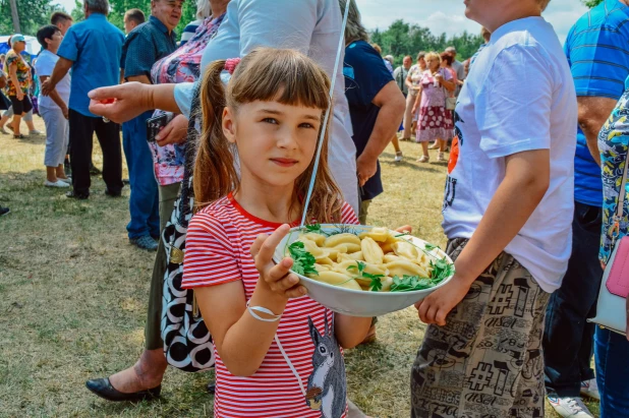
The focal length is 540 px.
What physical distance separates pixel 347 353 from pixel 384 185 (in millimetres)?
4890

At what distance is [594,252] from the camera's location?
2.40m

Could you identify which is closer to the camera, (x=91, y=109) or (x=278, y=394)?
(x=278, y=394)

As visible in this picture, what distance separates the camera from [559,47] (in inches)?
59.6

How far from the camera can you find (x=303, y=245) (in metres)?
1.09

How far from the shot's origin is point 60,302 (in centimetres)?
366

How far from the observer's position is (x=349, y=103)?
9.70 ft

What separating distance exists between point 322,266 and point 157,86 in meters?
1.16

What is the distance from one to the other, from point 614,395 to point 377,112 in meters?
1.77

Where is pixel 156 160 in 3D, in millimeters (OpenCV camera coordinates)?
(-787, -243, 2676)

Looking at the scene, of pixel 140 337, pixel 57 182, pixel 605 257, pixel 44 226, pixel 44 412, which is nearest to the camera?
pixel 605 257

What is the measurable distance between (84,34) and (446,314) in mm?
5370

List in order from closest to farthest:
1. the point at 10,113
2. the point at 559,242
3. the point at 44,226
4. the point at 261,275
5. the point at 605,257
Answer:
the point at 261,275 → the point at 559,242 → the point at 605,257 → the point at 44,226 → the point at 10,113

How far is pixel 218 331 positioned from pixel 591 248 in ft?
6.12

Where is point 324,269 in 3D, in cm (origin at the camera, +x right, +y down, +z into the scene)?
(2, 11, 101)

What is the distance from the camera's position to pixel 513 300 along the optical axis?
1.59 metres

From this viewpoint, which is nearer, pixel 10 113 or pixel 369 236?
pixel 369 236

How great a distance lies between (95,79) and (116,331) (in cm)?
341

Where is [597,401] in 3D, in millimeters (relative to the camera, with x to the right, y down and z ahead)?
(1472, 999, 2793)

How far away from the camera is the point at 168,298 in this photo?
1.80m

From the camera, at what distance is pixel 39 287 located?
3895 mm

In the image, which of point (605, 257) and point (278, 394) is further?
point (605, 257)

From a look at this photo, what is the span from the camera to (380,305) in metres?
0.96
